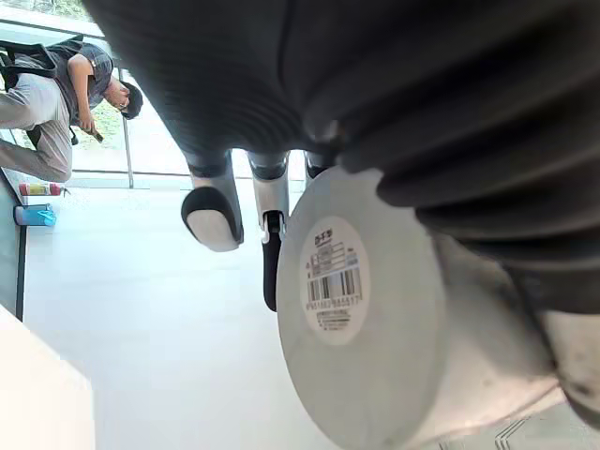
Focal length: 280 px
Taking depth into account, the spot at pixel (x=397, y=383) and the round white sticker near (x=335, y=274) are 3.3 cm apart.
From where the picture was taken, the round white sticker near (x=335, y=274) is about 8.7 cm away.
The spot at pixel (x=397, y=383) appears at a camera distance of 6.8 cm.
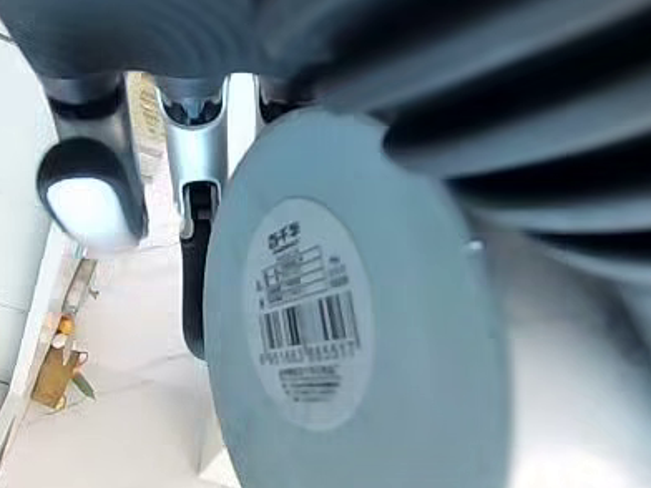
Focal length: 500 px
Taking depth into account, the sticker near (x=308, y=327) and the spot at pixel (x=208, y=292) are 4.0 cm apart.
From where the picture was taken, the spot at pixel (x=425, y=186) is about 6.5 cm away.
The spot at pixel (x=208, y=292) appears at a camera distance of 12.0 cm.
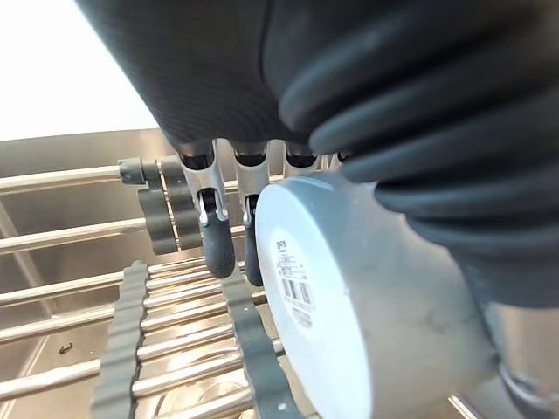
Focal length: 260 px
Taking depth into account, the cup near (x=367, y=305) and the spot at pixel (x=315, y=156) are 7.8 cm apart.
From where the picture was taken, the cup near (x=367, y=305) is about 5.4 cm away.
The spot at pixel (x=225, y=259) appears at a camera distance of 13.3 cm.
